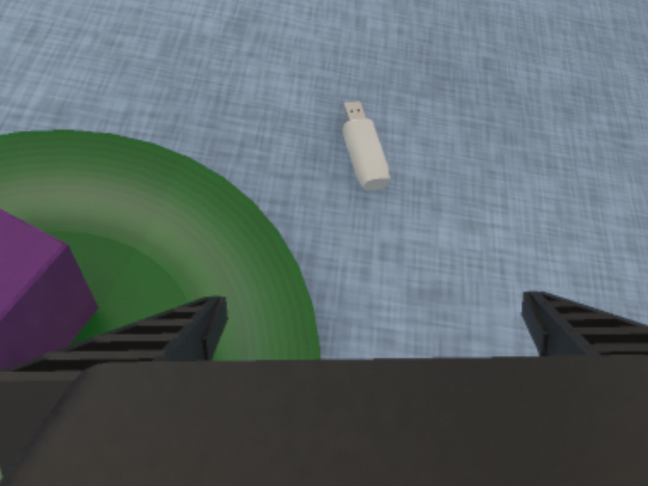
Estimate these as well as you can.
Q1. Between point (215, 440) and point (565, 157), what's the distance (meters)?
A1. 0.260 m

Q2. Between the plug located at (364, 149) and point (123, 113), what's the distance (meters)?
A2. 0.110 m

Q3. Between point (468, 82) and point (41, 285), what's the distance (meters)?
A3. 0.230 m

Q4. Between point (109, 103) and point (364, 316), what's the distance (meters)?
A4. 0.150 m

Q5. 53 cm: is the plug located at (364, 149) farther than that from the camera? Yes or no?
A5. No

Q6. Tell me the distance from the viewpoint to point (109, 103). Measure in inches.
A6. 10.6 in

